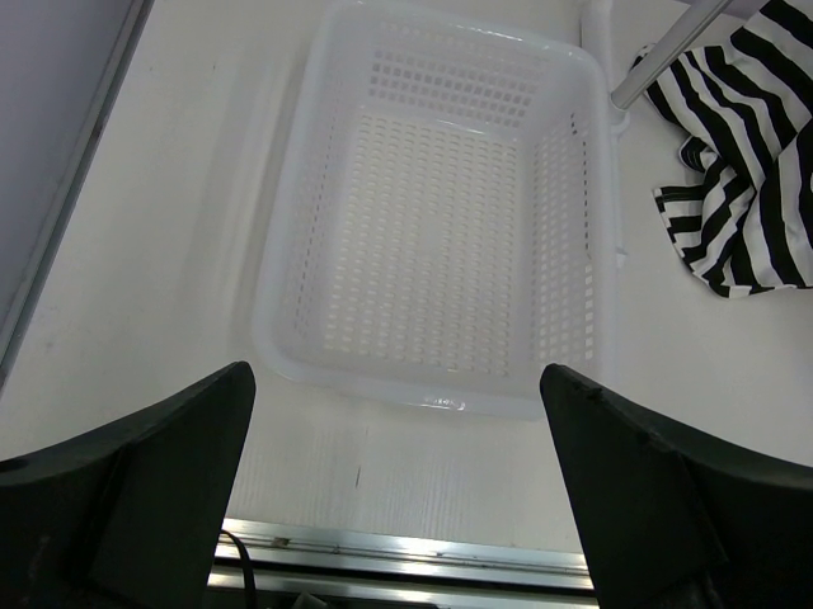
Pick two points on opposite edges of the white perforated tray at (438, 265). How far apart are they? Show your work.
Physical span ≈ 26.5 cm
Edge pixels: (279, 184), (612, 234)
Apparent span = √((612 - 279)² + (234 - 184)²) = 337 px
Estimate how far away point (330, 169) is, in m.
0.463
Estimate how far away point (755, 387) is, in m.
0.502
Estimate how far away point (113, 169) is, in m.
0.448
